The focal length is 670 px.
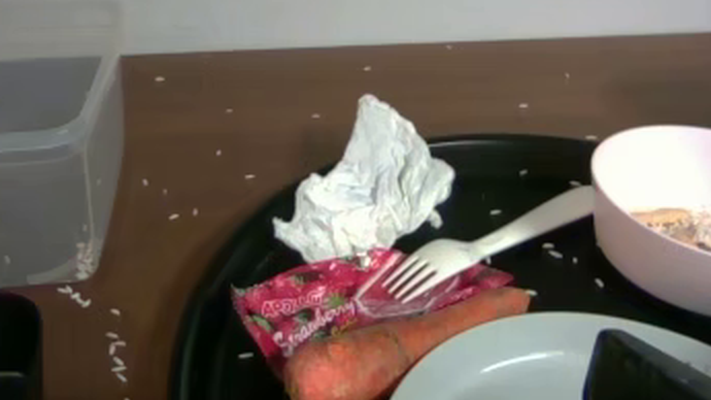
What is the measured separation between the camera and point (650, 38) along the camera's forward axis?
63.5 cm

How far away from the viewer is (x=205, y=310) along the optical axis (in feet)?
1.021

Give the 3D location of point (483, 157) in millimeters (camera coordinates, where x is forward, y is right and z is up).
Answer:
(442, 80, 28)

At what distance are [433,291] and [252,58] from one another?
0.314 m

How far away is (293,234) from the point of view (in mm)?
357

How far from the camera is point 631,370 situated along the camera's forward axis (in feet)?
0.302

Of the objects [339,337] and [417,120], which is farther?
[417,120]

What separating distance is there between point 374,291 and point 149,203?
0.153 m

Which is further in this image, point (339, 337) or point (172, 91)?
point (172, 91)

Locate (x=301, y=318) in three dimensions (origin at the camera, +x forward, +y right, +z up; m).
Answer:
(0.314, -0.026, -0.054)

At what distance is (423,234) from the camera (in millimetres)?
383

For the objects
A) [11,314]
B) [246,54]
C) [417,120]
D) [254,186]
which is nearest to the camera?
[11,314]

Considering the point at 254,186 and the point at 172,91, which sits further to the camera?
the point at 172,91

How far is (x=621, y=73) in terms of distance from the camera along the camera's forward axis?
0.571 meters

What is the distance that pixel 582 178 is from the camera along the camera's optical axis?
43.4 cm

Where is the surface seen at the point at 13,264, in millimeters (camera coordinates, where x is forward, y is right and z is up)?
(332, -177, -35)

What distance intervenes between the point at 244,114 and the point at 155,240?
0.151m

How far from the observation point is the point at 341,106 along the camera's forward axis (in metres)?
0.504

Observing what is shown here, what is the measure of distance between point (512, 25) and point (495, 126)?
198mm

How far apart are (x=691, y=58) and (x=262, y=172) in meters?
0.399

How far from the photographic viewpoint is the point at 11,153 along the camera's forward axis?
0.282m

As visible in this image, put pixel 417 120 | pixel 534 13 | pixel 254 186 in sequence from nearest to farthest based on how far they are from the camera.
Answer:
pixel 254 186, pixel 417 120, pixel 534 13

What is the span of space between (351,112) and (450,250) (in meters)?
0.175
